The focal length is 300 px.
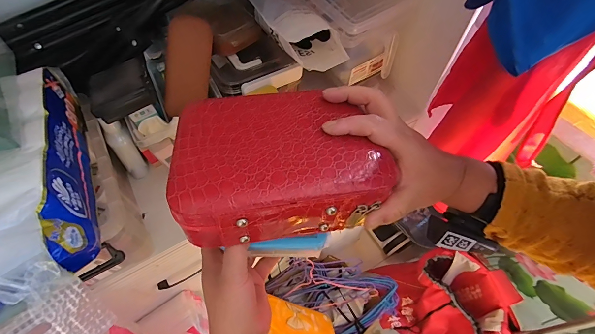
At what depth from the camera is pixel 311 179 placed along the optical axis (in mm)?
248

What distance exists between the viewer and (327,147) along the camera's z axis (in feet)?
0.88

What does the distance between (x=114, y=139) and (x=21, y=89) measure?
0.456 ft

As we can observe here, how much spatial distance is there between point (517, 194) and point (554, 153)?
61.9 cm

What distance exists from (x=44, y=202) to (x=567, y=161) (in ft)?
3.25

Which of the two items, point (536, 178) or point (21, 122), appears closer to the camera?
point (536, 178)

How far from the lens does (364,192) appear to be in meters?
0.25

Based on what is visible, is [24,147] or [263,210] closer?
[263,210]

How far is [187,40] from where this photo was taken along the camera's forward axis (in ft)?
1.50

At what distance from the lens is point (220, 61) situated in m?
0.57

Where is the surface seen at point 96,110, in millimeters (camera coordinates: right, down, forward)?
(-290, -82, 414)

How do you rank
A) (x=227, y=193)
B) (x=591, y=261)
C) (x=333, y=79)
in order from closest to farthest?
(x=227, y=193) < (x=591, y=261) < (x=333, y=79)

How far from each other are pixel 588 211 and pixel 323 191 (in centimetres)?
25.1

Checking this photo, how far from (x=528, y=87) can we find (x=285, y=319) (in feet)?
2.71

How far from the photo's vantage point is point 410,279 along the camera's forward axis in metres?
1.11

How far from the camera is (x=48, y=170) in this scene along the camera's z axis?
311 millimetres

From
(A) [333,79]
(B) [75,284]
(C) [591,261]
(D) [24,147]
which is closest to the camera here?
(B) [75,284]

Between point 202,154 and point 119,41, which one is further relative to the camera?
point 119,41

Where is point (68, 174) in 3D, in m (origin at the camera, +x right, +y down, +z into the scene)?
(-0.275, 0.009, 0.345)

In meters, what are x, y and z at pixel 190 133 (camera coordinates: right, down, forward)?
(-0.100, -0.032, 0.272)

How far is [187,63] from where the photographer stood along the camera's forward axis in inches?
18.49

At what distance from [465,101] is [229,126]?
0.36 m

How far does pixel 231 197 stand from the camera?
234mm
